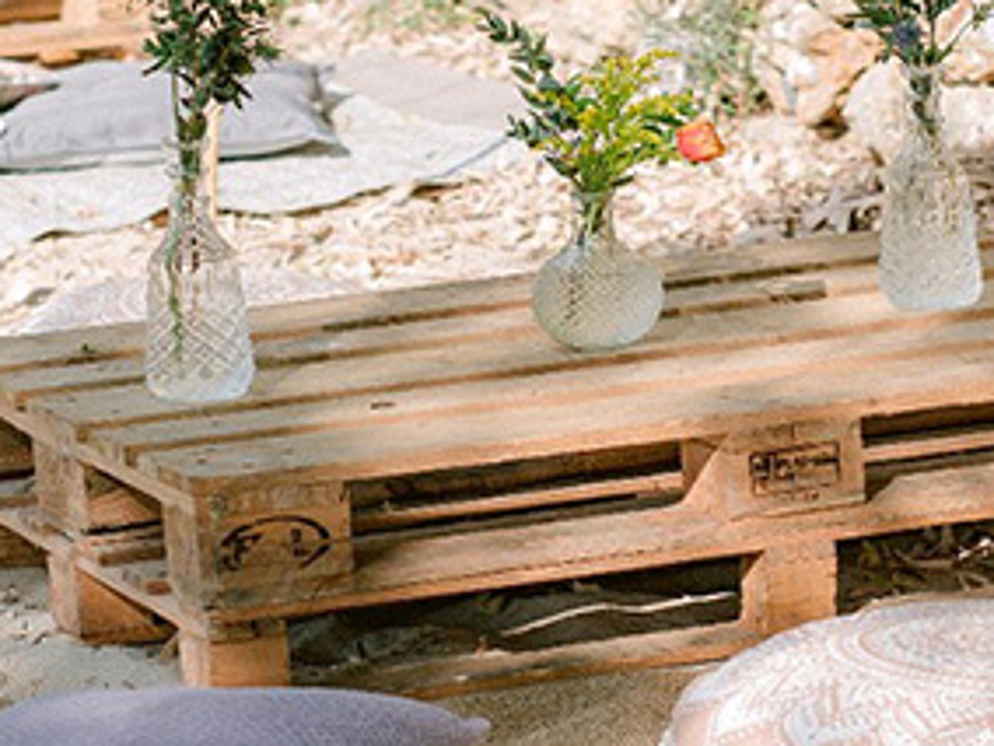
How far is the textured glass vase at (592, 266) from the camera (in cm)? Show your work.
Edge pixels: (597, 195), (597, 353)
Physical size ≈ 19.9 cm
Size in the image = 353 - 195 = 158 px
Focal length ≈ 3090 px
Distance from the camera = focal length × physical size / size in the image = 3090 × 19.9 / 158 = 389.2 cm
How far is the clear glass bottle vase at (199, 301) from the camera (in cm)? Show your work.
Edge pixels: (200, 173), (199, 405)
Physical size ≈ 27.9 cm
Size in the image = √((200 - 199)² + (405 - 173)²) = 232 px
Distance from the camera = focal length × physical size / size in the image = 3090 × 27.9 / 232 = 371.6 cm
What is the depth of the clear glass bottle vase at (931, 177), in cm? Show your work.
Edge pixels: (908, 76), (939, 312)
Physical size ≈ 31.3 cm
Size in the image = √((939 - 908)² + (312 - 76)²) = 238 px
Distance from the camera = focal length × physical size / size in the image = 3090 × 31.3 / 238 = 406.4 cm
